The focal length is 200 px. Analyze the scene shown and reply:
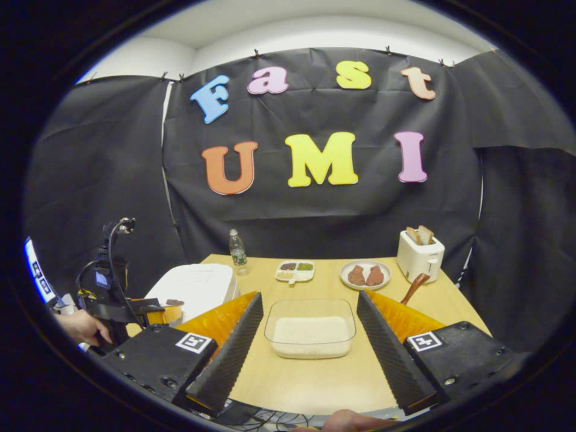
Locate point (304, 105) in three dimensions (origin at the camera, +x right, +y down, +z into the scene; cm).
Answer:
(7.3, -67.3, 88.2)

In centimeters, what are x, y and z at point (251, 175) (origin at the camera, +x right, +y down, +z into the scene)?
(-19.5, -24.3, 99.6)

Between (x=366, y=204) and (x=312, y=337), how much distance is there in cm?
76.5

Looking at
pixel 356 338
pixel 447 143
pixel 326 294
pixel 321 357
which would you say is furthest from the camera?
pixel 447 143

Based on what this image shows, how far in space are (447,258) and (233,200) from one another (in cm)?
134.6

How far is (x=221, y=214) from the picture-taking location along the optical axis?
3.456 feet

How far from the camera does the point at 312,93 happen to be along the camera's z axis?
33.54 inches

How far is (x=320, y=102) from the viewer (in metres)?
0.86

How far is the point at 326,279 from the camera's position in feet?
2.39

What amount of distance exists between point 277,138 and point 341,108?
39.6cm

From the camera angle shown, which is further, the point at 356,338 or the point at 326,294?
the point at 326,294

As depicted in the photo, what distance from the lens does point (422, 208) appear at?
34.28 inches

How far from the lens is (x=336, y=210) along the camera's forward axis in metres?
0.98

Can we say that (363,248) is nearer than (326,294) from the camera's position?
No

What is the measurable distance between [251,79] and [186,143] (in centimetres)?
57.1

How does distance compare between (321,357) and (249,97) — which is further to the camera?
(249,97)

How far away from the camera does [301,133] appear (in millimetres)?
932

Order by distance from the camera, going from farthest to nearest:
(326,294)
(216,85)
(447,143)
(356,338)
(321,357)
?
(216,85) → (447,143) → (326,294) → (356,338) → (321,357)

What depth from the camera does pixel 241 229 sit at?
1.07 metres

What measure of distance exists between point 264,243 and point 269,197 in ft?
0.96

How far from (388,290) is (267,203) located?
75.6cm

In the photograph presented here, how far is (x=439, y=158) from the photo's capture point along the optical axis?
30.84 inches

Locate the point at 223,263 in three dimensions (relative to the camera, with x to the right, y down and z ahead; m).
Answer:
(-0.338, 0.276, 0.936)
